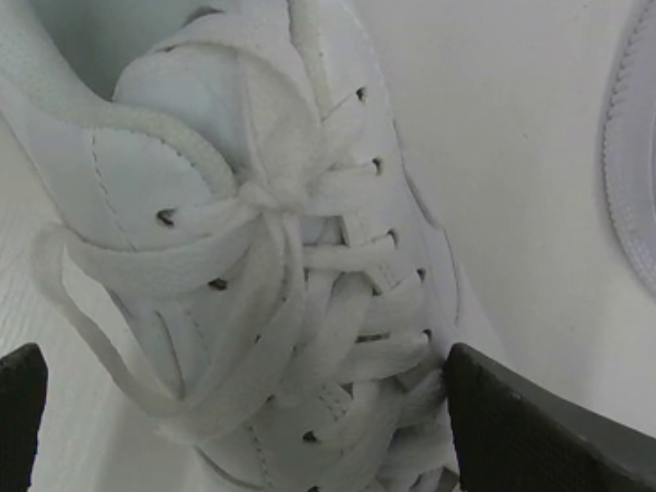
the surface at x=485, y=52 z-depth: 10 inches.
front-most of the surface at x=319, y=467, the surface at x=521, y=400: The surface at x=521, y=400.
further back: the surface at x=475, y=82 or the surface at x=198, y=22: The surface at x=475, y=82.
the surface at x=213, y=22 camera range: 4 inches.
